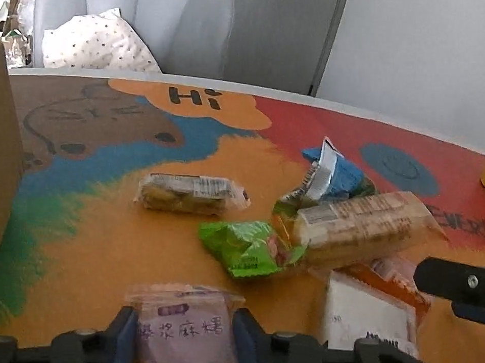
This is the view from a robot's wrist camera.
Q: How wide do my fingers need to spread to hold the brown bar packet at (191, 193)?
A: 2 cm
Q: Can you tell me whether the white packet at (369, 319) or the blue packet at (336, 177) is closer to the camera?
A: the white packet
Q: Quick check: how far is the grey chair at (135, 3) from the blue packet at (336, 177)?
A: 81 cm
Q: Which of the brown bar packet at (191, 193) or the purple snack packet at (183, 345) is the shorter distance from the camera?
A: the purple snack packet
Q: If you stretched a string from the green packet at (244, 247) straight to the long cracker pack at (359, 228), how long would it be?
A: 7 cm
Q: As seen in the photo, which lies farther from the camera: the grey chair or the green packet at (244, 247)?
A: the grey chair
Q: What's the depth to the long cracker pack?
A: 20 cm
